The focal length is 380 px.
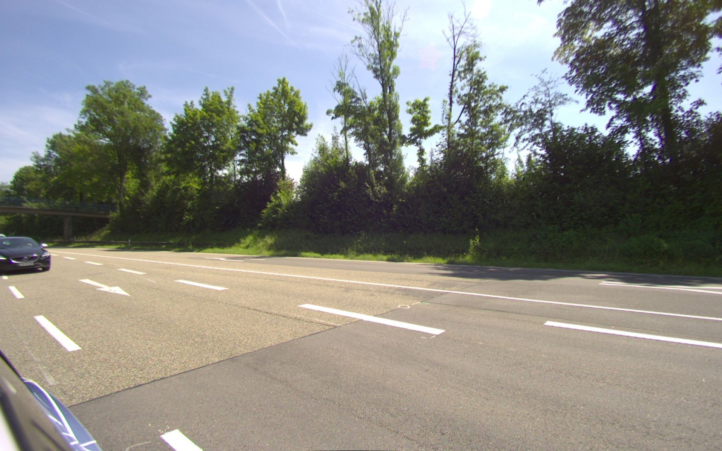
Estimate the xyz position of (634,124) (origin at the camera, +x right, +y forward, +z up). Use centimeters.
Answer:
(1252, 1685, 435)

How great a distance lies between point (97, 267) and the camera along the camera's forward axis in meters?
16.5

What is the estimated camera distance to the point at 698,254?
13.4 meters

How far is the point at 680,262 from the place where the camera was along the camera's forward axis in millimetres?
13501

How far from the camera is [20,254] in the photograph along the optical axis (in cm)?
1531

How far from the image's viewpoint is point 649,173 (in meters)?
16.4

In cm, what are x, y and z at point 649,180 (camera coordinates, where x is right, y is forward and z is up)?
(1249, 1595, 179)

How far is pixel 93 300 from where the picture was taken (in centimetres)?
820

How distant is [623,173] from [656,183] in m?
1.36

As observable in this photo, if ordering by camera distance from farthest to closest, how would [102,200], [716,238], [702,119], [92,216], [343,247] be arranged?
[92,216], [102,200], [343,247], [702,119], [716,238]

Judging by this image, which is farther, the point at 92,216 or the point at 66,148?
the point at 66,148

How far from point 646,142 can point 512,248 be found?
758 cm

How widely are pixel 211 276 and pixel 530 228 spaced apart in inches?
579

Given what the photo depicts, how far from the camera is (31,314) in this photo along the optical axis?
6.98 meters

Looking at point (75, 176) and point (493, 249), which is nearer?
point (493, 249)

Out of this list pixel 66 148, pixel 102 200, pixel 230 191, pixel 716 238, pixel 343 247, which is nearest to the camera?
pixel 716 238

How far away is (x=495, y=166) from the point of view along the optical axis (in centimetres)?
2028

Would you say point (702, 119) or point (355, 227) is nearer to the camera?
point (702, 119)

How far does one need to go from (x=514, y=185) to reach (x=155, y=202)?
130ft

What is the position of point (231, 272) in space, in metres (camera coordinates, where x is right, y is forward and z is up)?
(-4.46, 13.46, -1.68)

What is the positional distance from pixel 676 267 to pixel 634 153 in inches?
293

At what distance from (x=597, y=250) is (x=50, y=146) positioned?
8897cm

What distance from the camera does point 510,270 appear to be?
1317cm
